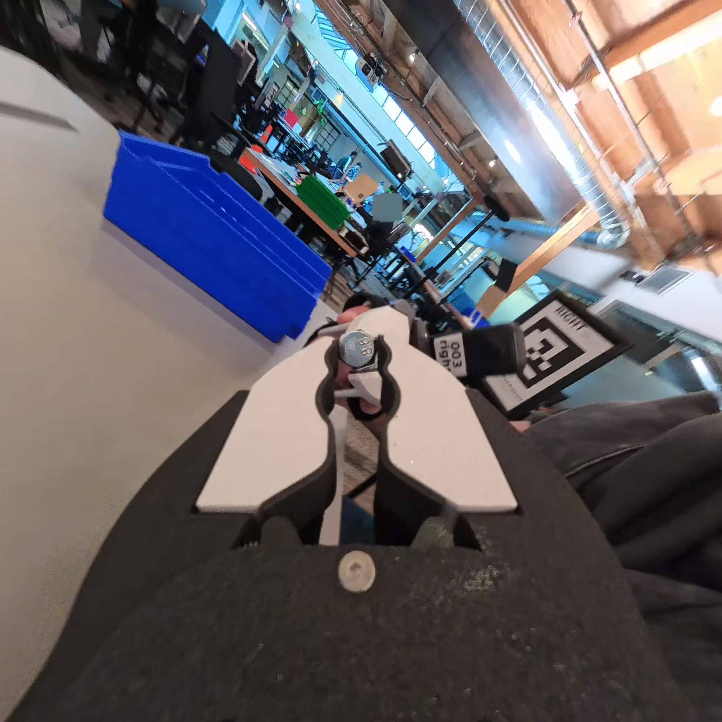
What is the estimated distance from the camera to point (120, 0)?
7.459ft

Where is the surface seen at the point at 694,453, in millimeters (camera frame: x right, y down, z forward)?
(343, 95, 312)

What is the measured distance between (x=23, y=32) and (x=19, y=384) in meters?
3.508

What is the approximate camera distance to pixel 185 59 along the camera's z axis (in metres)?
2.796

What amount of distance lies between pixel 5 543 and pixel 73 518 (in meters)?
0.026

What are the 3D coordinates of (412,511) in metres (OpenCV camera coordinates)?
(0.012, 0.034, 0.069)

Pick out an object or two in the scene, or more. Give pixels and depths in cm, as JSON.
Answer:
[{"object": "worktop", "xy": [70, 351], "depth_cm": 23.9}, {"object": "blue bin", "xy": [203, 234], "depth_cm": 37.8}, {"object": "bolt", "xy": [356, 349], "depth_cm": 13.0}]

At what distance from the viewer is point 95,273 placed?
0.309 metres

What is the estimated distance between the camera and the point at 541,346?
0.773m

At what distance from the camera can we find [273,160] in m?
1.851

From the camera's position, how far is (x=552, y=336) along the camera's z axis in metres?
0.768

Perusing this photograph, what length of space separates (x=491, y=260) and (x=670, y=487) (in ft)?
9.476

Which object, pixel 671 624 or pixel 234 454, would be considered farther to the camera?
pixel 671 624

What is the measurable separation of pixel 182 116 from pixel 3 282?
208.23 inches

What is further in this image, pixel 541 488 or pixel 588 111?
pixel 588 111

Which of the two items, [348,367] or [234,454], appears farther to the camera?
[348,367]

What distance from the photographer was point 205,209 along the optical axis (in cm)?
36.1

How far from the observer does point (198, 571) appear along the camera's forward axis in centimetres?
4.9
